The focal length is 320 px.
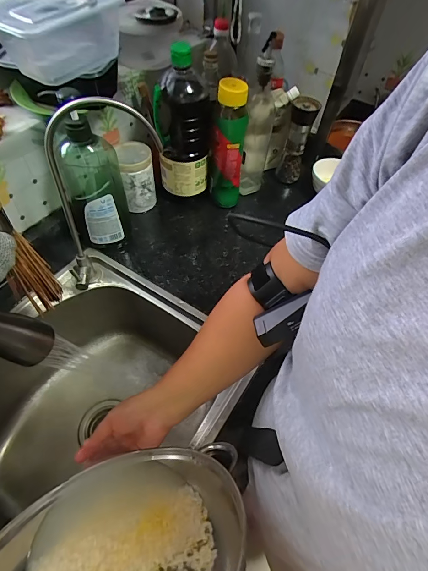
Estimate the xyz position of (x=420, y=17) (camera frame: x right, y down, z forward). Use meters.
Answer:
(0.515, -0.666, 0.807)

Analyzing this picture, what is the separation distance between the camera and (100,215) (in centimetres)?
58.4

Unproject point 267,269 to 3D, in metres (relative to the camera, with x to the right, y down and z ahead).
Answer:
(0.060, -0.018, 0.362)

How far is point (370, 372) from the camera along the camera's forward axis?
0.615 feet

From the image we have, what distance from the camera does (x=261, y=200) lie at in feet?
2.582

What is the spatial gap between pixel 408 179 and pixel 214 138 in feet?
1.713

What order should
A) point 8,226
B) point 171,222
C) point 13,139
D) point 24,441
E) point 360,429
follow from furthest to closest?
1. point 171,222
2. point 24,441
3. point 13,139
4. point 8,226
5. point 360,429

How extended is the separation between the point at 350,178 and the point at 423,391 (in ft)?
0.503

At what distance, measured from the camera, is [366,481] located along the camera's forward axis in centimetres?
17.7

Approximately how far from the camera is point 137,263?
2.083 ft

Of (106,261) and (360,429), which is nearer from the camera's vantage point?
(360,429)

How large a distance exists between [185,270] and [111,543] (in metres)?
0.426

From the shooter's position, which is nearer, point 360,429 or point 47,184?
point 360,429

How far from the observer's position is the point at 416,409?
16.0 centimetres

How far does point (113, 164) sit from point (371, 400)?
1.972 feet

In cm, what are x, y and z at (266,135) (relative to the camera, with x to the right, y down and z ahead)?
(12.1, -34.1, 74.0)

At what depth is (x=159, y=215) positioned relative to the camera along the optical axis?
0.725 m

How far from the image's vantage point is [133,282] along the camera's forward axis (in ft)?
2.010

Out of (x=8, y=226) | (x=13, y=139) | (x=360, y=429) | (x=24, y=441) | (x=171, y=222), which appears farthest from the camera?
(x=171, y=222)

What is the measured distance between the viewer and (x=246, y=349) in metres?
0.367

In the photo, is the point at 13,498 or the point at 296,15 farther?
the point at 296,15

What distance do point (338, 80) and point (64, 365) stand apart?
2.778 feet

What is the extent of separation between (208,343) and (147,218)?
0.432 m
